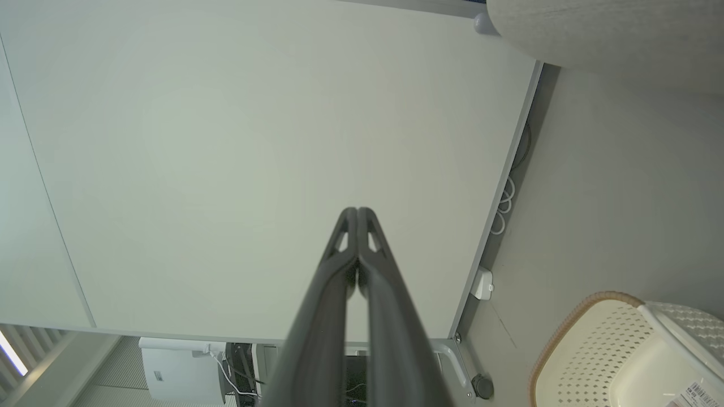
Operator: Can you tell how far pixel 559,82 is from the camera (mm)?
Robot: 631 mm.
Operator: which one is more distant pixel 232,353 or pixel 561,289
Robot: Pixel 232,353.
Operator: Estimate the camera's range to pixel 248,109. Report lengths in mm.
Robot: 601 mm.
